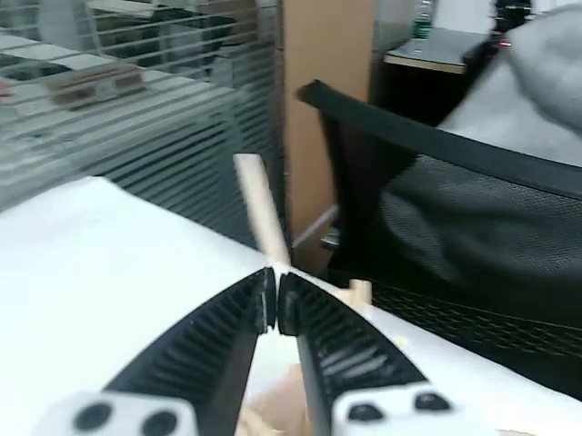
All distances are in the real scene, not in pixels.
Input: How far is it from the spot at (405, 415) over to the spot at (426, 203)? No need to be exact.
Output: 0.45 meters
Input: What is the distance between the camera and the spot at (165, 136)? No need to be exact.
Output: 0.72 meters
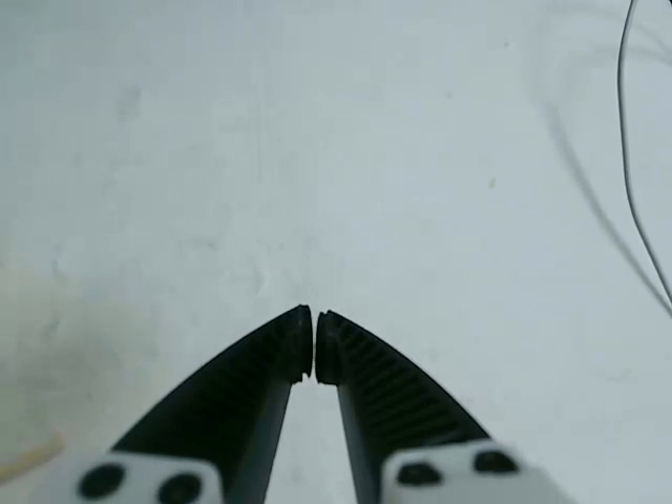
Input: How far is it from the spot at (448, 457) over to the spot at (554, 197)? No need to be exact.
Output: 0.28 meters
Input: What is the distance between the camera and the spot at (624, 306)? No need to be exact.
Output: 0.30 meters
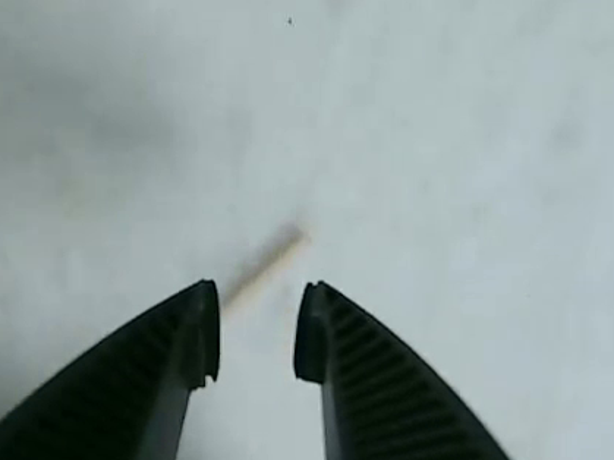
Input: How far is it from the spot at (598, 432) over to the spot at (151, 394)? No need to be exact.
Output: 0.16 meters
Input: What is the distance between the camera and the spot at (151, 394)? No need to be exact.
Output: 0.10 meters
